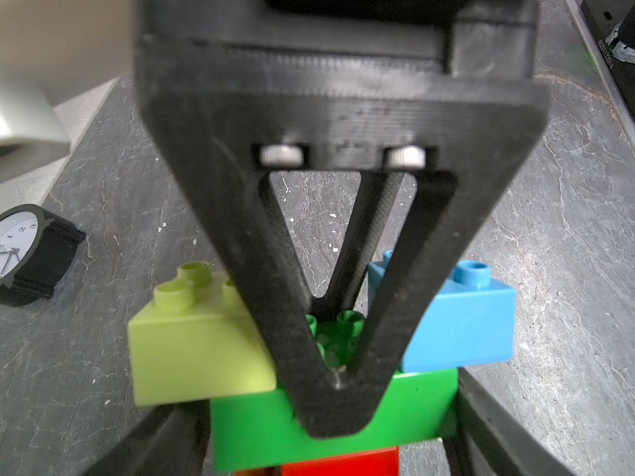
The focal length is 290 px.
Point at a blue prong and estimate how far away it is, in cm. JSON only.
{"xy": [458, 322], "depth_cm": 7.4}
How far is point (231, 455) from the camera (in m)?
0.070
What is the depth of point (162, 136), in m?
0.041
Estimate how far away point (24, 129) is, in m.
0.061
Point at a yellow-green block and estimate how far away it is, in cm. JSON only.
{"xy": [198, 344], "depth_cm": 6.5}
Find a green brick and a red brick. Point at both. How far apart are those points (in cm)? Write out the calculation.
Green brick: at (417, 402), depth ≈ 7.6 cm
Red brick: at (341, 467), depth ≈ 7.5 cm
Difference across the image ≈ 2.5 cm
Depth difference = 7.6 - 7.5 = 0.1 cm
Straight-line distance = √(difference across the image² + depth difference²) = √(2.5² + 0.1²) = 2.5 cm
